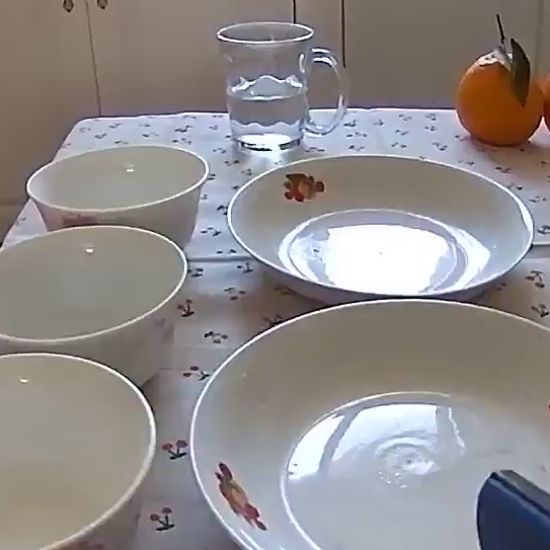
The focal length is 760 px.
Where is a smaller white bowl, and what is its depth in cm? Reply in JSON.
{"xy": [91, 291], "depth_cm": 39.4}
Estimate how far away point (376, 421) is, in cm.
32.3
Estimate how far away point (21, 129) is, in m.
1.40
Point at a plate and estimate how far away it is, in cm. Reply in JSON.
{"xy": [344, 227], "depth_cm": 48.9}
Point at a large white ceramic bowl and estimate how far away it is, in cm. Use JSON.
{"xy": [350, 438], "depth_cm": 31.6}
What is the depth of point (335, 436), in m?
0.32
